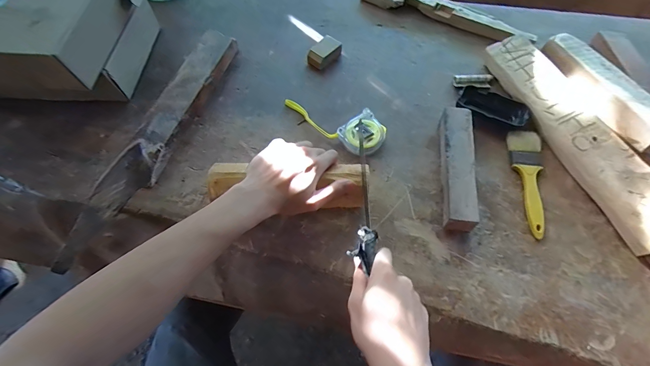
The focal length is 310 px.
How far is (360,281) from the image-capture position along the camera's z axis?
0.353m

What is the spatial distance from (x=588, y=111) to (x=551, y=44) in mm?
152

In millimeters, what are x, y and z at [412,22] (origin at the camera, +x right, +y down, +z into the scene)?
(179, -328, 636)

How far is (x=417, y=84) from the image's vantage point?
1.883ft

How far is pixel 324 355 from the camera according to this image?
3.159 ft

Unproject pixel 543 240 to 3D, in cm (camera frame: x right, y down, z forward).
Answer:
(31.2, 8.3, 44.4)

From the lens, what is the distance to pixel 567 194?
0.475 m

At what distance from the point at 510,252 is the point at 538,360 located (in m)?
0.136

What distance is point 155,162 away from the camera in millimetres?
480

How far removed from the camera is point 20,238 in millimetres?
530

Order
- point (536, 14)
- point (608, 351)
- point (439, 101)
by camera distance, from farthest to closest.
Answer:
point (536, 14), point (439, 101), point (608, 351)

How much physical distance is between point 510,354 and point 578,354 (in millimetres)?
75

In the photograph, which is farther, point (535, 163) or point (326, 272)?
point (535, 163)

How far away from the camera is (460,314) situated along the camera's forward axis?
404 mm

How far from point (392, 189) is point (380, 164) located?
4.7 centimetres

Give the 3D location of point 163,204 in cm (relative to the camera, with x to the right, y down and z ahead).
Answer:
(-25.2, 3.3, 48.3)

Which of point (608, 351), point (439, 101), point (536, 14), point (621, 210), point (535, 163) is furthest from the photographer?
point (536, 14)

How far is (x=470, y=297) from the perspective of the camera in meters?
0.412

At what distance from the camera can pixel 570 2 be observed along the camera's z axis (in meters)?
0.793

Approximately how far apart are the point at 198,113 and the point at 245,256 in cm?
26.8

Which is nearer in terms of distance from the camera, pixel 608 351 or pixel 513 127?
pixel 608 351

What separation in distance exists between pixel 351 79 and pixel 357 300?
40.9 centimetres

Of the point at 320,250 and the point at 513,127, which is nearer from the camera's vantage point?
the point at 320,250
